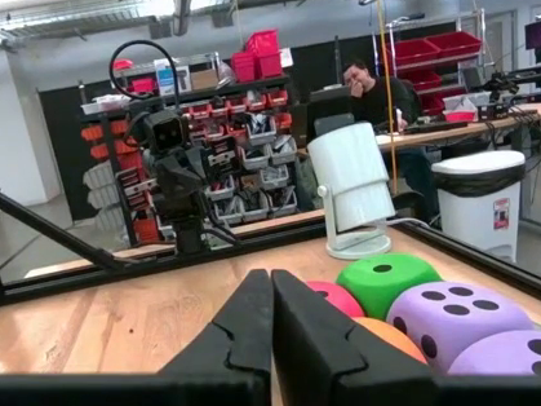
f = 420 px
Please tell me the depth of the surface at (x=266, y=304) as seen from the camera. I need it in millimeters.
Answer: That's 84 mm.
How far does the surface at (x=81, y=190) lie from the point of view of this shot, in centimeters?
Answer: Approximately 377.7 cm.
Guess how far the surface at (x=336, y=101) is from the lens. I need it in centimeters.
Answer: Approximately 206.7 cm.
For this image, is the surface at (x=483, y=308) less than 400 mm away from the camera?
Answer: yep
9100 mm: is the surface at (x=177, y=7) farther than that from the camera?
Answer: nope
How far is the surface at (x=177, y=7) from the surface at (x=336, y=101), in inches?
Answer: The distance is about 112.4 in.
